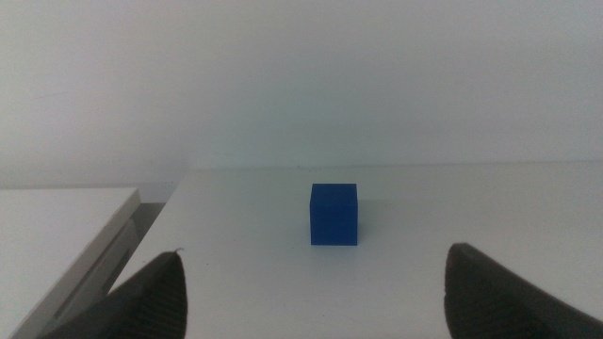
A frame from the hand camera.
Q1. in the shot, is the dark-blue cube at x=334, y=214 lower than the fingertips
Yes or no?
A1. No.

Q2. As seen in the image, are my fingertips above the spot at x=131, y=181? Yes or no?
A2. No.

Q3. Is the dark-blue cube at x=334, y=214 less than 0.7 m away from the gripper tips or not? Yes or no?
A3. Yes.

